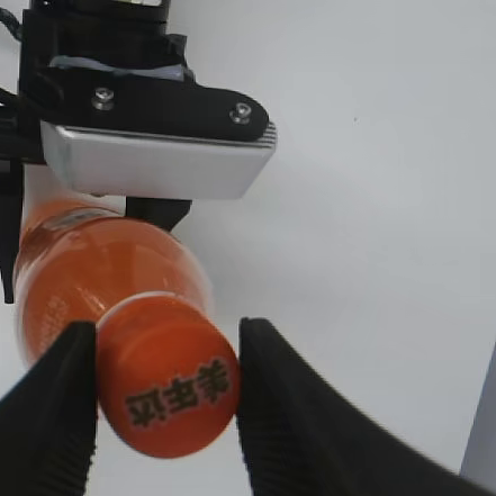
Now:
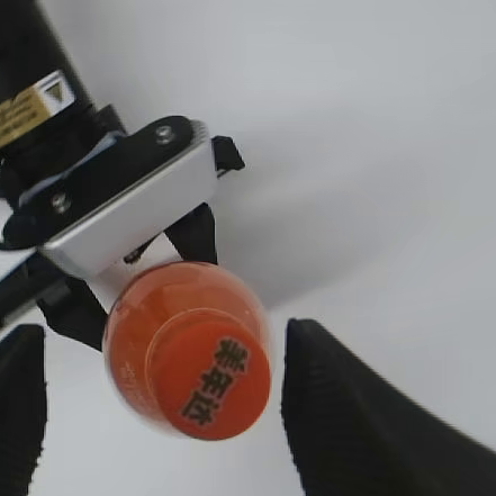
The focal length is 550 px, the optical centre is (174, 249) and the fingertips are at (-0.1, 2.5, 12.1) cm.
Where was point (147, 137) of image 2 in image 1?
[220, 102]
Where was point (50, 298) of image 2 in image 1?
out of view
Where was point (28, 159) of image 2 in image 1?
[76, 22]
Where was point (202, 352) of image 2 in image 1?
[188, 356]
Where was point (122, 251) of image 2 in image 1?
[118, 187]
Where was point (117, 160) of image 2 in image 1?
[184, 102]
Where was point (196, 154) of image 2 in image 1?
[253, 154]
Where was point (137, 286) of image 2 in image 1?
[109, 226]
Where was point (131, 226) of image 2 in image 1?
[146, 173]
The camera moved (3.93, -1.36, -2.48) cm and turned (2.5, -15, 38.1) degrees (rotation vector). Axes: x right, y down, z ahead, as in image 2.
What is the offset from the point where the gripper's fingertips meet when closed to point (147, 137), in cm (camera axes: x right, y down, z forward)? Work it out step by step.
Match in image 1: (220, 102)
Lens distortion: small
Without the rotation = (220, 102) rotated by (-2.5, 15, -38.1) degrees = (261, 78)
Parallax in x = 261 − 147 = 114 px
Pixels from centre = 261 − 174 = 87 px
Depth = (focal length × move right − pixels from centre × move ahead) ÷ parallax = (550 × 3.93 − 87 × (-2.48)) ÷ 114 = (2161.5 − (-215.76)) ÷ 114 = 2377.26 ÷ 114 = 20.9 cm
Right of the camera = (x − centre x) × depth ÷ focal length = (147 − 174) × 20.9 ÷ 550 = -1.0 cm
Down from the camera = (y − centre y) × depth ÷ focal length = (137 − 249) × 20.9 ÷ 550 = -4.3 cm
Offset = (right, down, depth) − fingertips = (-1.0, -4.3, 20.9) − (-0.1, 2.5, 12.1) = (-0.9, -6.8, 8.8) cm
Between the fingers? no
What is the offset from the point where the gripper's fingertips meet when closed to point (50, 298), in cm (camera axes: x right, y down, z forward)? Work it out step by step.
Match in image 1: out of view, so can't triangulate
Depth ≈ 28.5 cm
Right of the camera = (x − centre x) × depth ÷ focal length = (50 − 174) × 28.5 ÷ 550 = -6.4 cm
Down from the camera = (y − centre y) × depth ÷ focal length = (298 − 249) × 28.5 ÷ 550 = 2.5 cm
Offset = (right, down, depth) − fingertips = (-6.4, 2.5, 28.5) − (-0.1, 2.5, 12.1) = (-6.3, 0.0, 16.4) cm
Between the fingers? no
